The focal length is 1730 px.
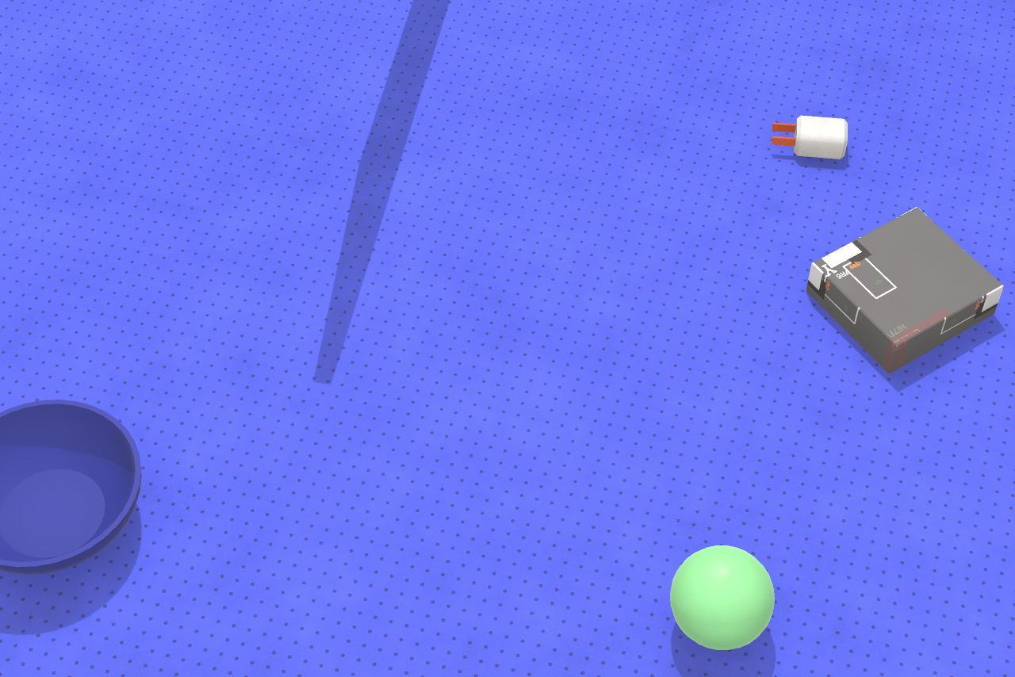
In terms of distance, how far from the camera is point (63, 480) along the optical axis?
968 mm

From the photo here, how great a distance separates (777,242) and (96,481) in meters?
0.44

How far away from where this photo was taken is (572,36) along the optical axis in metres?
1.20

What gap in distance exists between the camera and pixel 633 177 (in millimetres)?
1119

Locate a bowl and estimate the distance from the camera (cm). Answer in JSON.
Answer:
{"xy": [63, 484], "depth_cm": 96.6}

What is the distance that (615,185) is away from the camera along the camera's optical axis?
1.11 meters

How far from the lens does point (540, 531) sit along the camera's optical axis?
37.48 inches

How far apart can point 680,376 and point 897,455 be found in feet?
0.43

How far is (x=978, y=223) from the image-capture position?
3.592 ft

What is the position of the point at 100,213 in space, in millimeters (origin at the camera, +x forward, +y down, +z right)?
(1100, -79, -259)

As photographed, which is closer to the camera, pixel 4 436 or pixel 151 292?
pixel 4 436

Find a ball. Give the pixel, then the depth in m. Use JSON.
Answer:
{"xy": [721, 598], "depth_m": 0.869}

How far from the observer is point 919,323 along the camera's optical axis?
1009 mm

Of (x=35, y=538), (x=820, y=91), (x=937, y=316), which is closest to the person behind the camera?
(x=35, y=538)

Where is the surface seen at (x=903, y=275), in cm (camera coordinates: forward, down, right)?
(103.1, -3.8, 23.6)

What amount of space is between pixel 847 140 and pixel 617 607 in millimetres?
370

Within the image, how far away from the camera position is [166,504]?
0.96 meters

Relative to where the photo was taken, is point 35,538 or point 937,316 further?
point 937,316

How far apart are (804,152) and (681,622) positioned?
0.37 metres
